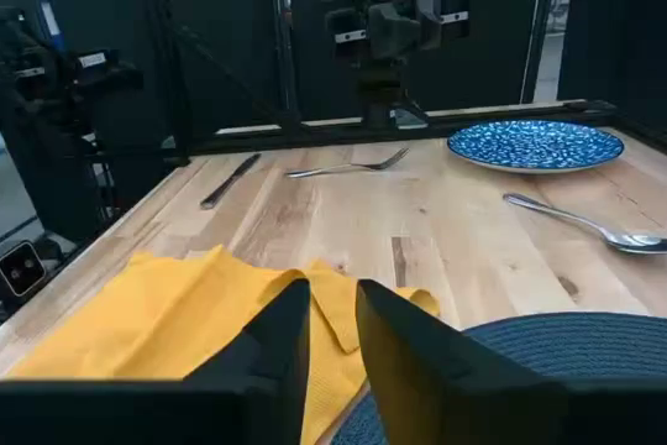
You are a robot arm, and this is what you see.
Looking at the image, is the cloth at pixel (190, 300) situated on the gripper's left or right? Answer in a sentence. Horizontally, the cloth at pixel (190, 300) is offset from the gripper to the left.
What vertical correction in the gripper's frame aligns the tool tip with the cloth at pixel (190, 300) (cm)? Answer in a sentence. The up/down move of the end effector in its own frame that lines it up with the cloth at pixel (190, 300) is 12.9 cm down.
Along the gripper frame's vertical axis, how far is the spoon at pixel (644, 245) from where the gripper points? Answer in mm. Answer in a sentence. For the arm to point straight at the spoon at pixel (644, 245), its up/down shift in the end effector's frame is 77 mm down.
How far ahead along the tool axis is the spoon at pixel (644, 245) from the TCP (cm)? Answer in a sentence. For the fingertips to be even with the spoon at pixel (644, 245), the arm must advance 21.1 cm.
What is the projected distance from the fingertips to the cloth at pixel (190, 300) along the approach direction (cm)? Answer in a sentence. The approach depth from the fingertips to the cloth at pixel (190, 300) is about 20.7 cm.
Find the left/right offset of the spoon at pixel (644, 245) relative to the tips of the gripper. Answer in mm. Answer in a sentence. The lateral offset of the spoon at pixel (644, 245) from the gripper fingertips is 286 mm to the right.
